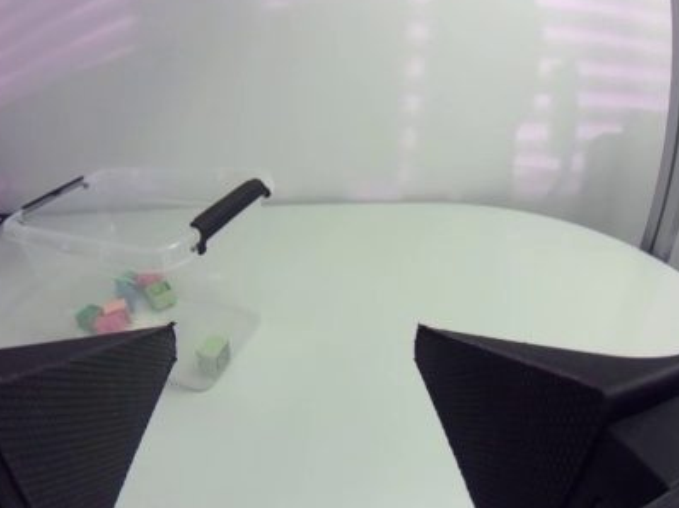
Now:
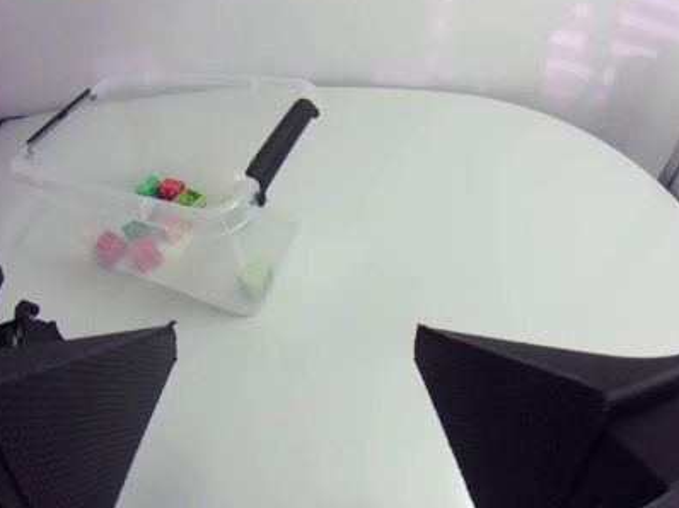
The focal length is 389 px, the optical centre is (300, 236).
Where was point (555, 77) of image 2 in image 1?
[525, 173]
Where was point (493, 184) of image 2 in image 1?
[462, 274]
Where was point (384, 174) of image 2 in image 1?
[352, 272]
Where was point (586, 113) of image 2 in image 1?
[561, 205]
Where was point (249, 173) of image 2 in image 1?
[194, 224]
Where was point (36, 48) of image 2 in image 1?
[47, 150]
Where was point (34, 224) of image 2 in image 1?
[23, 301]
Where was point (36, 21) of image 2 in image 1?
[50, 124]
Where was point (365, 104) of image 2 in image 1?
[340, 217]
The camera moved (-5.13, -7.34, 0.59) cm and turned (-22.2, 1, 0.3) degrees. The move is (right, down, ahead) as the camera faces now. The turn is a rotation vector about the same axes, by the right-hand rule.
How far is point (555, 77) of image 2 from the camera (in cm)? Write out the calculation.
Match in image 1: (525, 173)
Lens distortion: too large to triangulate
Estimated depth: about 60.1 cm
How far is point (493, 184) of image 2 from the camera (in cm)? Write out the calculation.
Match in image 1: (462, 274)
Lens distortion: too large to triangulate
Estimated depth: about 49.1 cm
